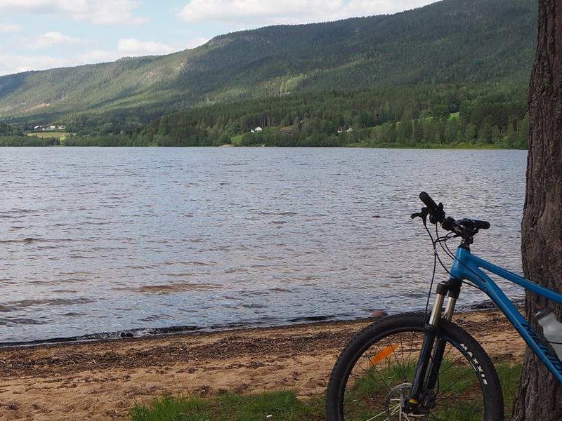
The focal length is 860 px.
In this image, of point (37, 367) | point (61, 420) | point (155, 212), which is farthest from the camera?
point (155, 212)

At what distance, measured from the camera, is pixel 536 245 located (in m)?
5.52

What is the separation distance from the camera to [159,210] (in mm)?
48051

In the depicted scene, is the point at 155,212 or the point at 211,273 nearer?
the point at 211,273

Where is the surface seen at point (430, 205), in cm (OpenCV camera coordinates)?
(84, -3, 483)

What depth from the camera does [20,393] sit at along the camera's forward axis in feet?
34.6

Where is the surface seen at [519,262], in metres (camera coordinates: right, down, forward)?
(7.20, 1.56, 26.03)

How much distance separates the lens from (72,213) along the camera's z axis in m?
46.1

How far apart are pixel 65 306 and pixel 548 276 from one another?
15.1 meters

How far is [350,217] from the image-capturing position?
41.8 m

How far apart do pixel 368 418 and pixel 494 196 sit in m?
54.2

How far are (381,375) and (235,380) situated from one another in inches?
234

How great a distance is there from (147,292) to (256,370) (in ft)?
32.4

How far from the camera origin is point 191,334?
15825 mm

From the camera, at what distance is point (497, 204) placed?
5069 cm

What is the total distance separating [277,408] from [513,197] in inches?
2058

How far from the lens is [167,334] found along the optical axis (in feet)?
52.5

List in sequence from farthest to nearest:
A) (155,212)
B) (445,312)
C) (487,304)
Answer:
(155,212) → (487,304) → (445,312)

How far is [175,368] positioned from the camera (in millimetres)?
12214

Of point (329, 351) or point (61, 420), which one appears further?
point (329, 351)

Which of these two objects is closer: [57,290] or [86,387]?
[86,387]

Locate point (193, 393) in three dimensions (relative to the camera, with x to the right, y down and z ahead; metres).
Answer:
(-1.00, 2.09, 9.86)

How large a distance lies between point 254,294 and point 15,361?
8.10 m
